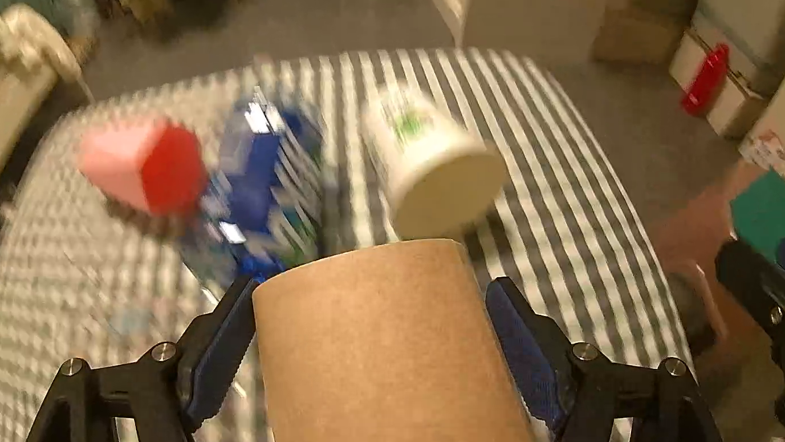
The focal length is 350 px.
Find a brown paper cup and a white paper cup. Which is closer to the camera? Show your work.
Brown paper cup: pixel (400, 422), depth: about 6.0 cm
White paper cup: pixel (441, 177), depth: about 17.2 cm
Comparison: 6.0 < 17.2
Closer: brown paper cup
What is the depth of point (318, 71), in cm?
32.0
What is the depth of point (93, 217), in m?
0.227
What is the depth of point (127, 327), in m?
0.176
